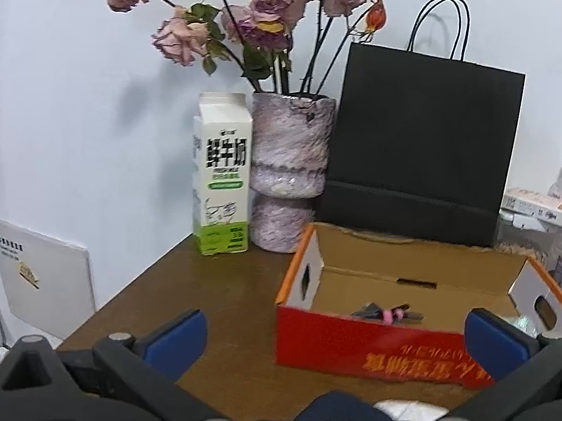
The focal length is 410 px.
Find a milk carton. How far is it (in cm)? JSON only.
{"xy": [222, 121], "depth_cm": 53.5}
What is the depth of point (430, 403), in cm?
34.9
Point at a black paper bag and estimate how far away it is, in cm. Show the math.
Pixel: (420, 148)
Endpoints: (405, 235), (437, 57)
Apparent span = sqrt((437 - 405)^2 + (235 - 57)^2) = 181 px
True span ≈ 26.1 cm
Distance from the camera = focal length * true span / apparent span = 410 * 26.1 / 181 = 59.1 cm
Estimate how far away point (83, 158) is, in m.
0.768
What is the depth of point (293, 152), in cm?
56.7
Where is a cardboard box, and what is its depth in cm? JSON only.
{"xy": [339, 270], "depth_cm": 58.7}
